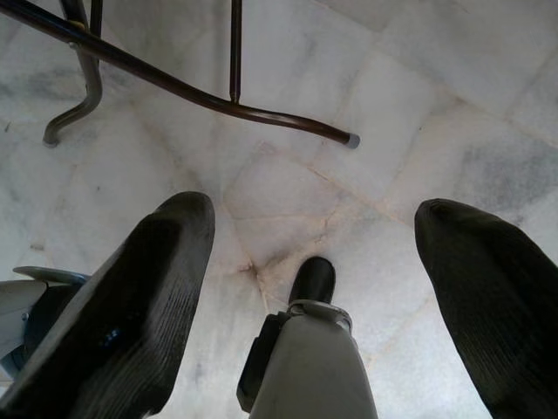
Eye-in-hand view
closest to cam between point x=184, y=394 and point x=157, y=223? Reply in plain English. Measured from the camera, the closer of point x=184, y=394 and point x=157, y=223 is point x=157, y=223.
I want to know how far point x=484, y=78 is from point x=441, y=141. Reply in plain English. Straight-line distance, point x=484, y=78 to point x=441, y=141: 14.4 cm.
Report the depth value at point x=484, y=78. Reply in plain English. The distance from the camera to point x=484, y=78 is 64.4 cm.
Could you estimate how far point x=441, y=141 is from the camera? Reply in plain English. The camera's distance to point x=441, y=141 comes out to 64.1 cm.
